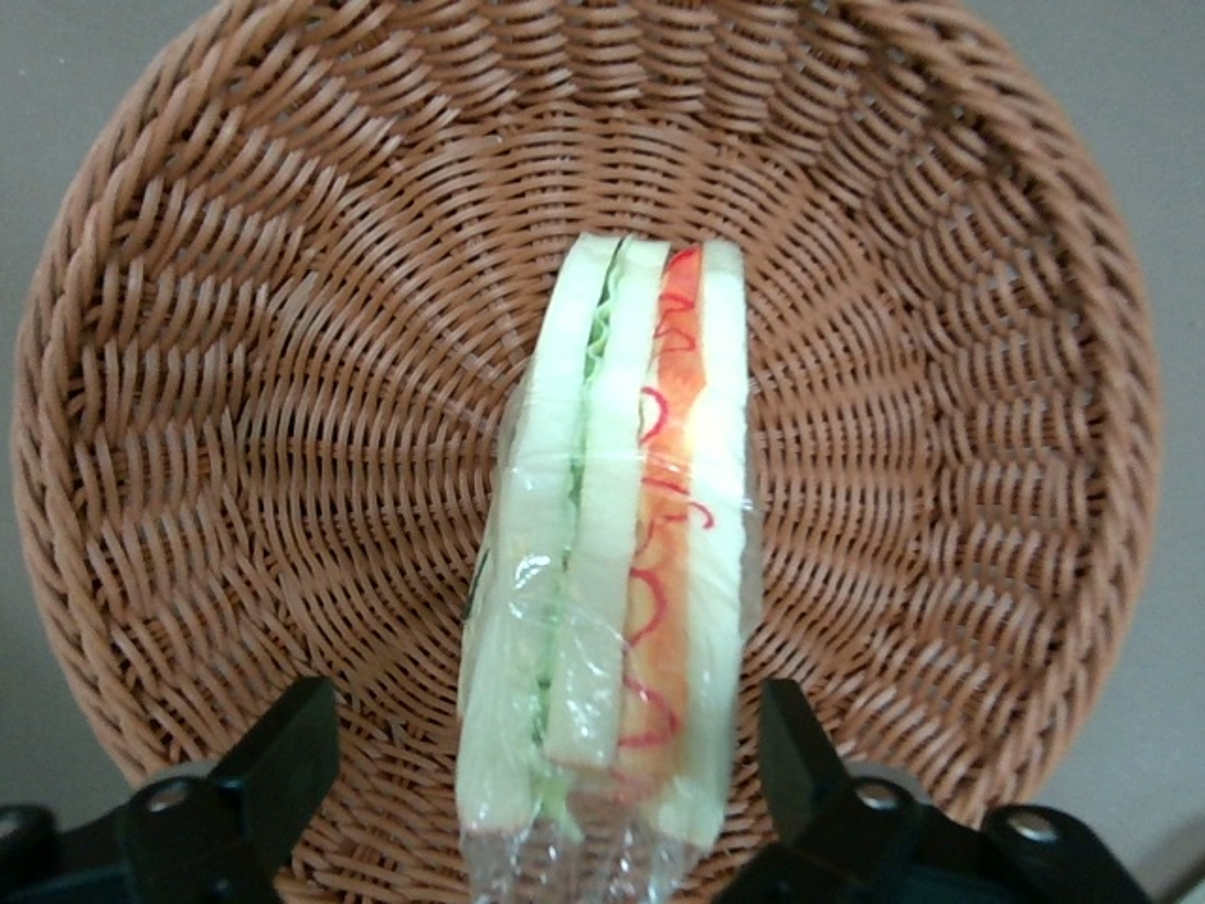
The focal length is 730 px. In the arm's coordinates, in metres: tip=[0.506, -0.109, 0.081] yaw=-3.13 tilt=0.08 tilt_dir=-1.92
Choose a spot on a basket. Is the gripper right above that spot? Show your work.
Basket: pixel (321, 221)
Where the gripper would land: (553, 695)
Error right in the picture ≈ -0.070 m
Error up in the picture ≈ 0.120 m
Picture right, in the arm's axes = (cos(yaw), sin(yaw)) = (cos(-3.13), sin(-3.13)) = (-1.000, -0.012)
Picture up, in the arm's axes = (-sin(yaw), cos(yaw)) = (0.012, -1.000)
Move = error right × picture right + error up × picture up = -0.070 × (-1.000, -0.012) + 0.120 × (0.012, -1.000) = (0.071, -0.119) m
New position = tip + move = (0.506, -0.109) + (0.071, -0.119) = (0.577, -0.228) m
Distance to move = √(0.071² + (-0.119)²) = 0.139 m
Lined up (within 0.02 m)? 0.139 ≥ 0.02, so no
